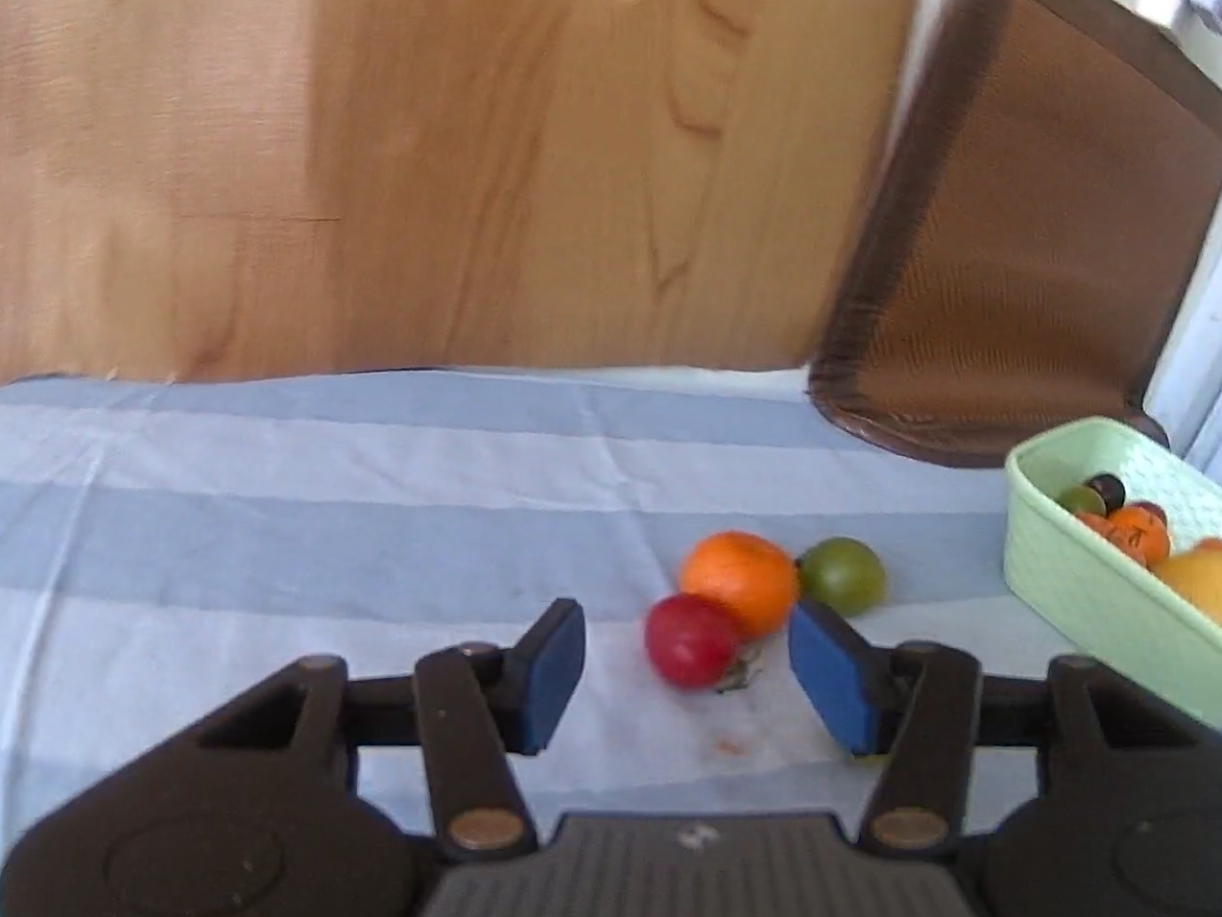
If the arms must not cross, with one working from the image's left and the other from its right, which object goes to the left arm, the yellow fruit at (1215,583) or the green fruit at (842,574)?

the green fruit

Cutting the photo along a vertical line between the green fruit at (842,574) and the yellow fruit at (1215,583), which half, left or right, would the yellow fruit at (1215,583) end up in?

right

